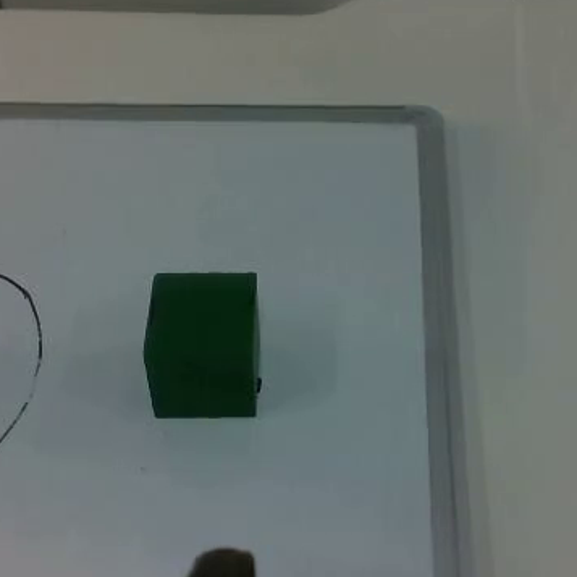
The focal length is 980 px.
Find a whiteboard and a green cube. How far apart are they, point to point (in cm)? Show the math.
Whiteboard: at (34, 566), depth ≈ 42.5 cm
Green cube: at (204, 320), depth ≈ 44.6 cm
Gap across the image ≈ 12.8 cm
Depth gap = 44.6 − 42.5 = 2.1 cm
Total distance = √(gap across the image² + depth gap²) = √(12.8² + 2.1²) = 13.0 cm
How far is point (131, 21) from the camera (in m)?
0.717
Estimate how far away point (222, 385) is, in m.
0.451
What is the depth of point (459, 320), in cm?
51.4
